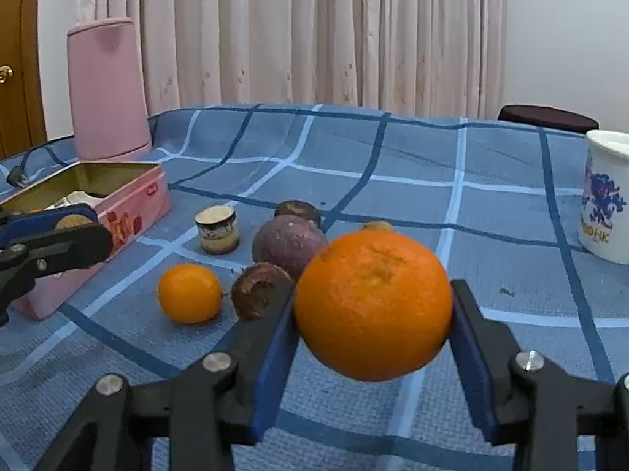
Operator: Which side edge of the image, left or right, would the pink container at pixel column 107, row 92 reach if pushed sideways along the longest route out?
Robot: right
Operator: For someone behind the camera facing the same way, is the pink container at pixel column 107, row 92 on their left-hand side?
Robot: yes
